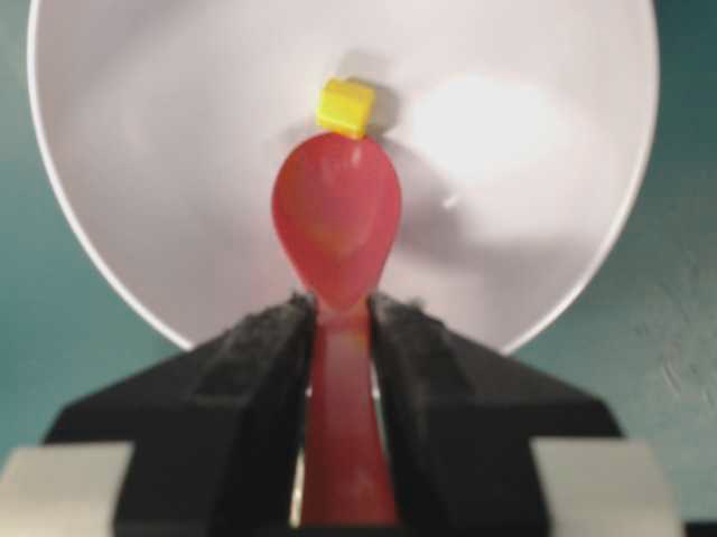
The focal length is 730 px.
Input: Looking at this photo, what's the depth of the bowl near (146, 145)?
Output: That's 21 centimetres.
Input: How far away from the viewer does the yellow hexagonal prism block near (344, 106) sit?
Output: I'd estimate 21 centimetres.
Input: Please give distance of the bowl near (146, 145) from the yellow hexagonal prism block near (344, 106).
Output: About 6 centimetres apart.
